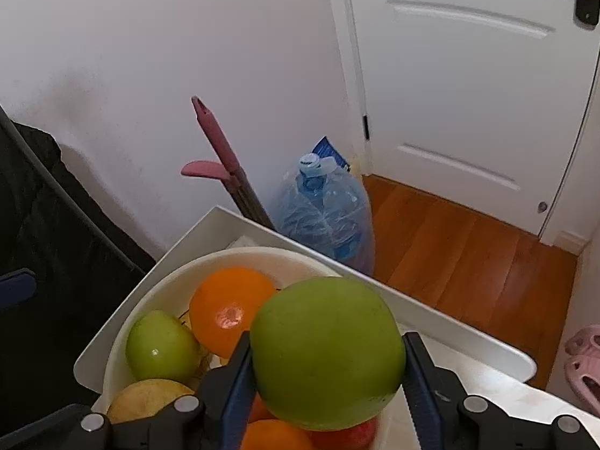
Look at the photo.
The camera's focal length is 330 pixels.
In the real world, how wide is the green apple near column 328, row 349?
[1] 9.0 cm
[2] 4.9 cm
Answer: 2
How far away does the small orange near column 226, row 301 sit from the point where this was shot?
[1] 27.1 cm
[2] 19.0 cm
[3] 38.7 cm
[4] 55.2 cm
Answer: 2
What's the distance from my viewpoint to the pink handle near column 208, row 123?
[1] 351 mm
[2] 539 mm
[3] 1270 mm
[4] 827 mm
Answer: 1
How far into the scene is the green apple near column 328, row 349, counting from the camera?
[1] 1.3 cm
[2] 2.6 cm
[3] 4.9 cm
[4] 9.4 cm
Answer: 4
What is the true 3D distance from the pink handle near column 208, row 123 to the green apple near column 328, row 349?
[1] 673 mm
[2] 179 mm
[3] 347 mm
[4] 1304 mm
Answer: 3
